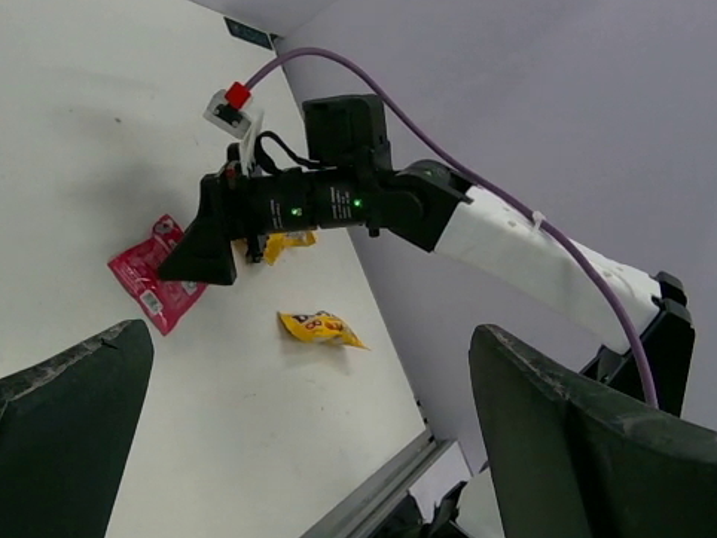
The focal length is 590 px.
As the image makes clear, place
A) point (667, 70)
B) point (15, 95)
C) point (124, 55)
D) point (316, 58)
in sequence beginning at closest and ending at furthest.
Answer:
1. point (15, 95)
2. point (124, 55)
3. point (667, 70)
4. point (316, 58)

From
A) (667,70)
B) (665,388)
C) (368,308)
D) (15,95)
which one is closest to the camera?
(665,388)

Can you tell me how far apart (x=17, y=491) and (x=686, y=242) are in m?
0.827

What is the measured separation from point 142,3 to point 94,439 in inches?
29.07

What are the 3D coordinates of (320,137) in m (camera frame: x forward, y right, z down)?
(0.510, -0.034, -0.115)

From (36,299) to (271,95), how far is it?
539 mm

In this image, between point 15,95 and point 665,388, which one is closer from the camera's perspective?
point 665,388

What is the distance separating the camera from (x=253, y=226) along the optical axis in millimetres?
536

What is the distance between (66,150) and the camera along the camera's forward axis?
0.539 metres

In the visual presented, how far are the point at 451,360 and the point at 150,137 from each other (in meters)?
0.563

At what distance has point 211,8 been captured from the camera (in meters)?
0.850

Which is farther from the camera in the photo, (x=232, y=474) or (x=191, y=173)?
(x=191, y=173)

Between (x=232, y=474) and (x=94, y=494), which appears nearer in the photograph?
(x=94, y=494)

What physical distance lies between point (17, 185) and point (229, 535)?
0.367 m

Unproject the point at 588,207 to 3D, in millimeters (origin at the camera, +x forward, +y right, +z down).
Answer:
(816, 314, -85)

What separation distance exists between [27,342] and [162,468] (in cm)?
15.8

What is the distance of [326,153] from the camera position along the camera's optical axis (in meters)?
0.511

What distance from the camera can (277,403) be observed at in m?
0.653

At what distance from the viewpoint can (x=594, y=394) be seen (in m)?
0.097

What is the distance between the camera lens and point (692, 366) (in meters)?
0.772

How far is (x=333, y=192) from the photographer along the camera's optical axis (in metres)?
0.520

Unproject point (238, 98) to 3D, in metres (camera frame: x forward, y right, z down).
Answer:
(0.510, -0.106, -0.150)

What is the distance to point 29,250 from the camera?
1.547ft
